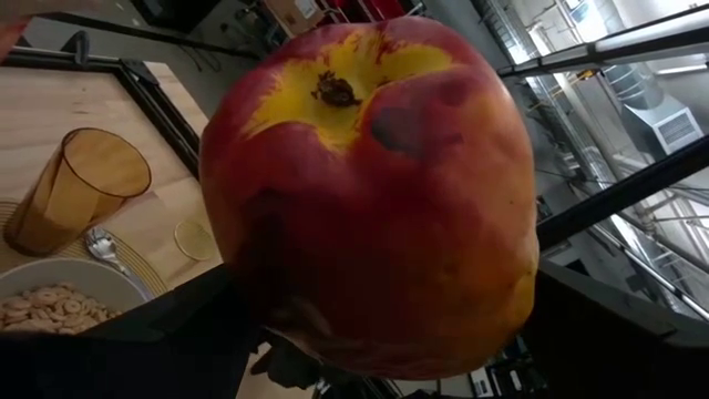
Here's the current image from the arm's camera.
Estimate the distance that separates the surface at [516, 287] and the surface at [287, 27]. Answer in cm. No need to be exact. 297
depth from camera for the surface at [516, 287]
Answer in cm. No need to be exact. 7
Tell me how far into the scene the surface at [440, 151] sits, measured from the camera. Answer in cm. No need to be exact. 6
